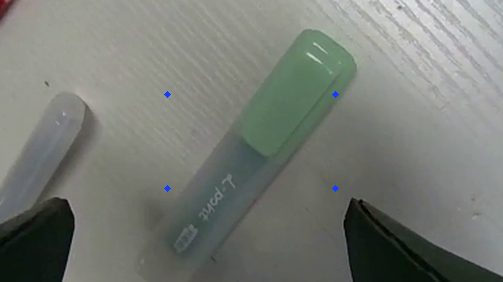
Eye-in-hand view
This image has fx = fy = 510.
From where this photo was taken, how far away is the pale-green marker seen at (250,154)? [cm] roughly 18.5cm
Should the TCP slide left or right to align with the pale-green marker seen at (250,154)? right
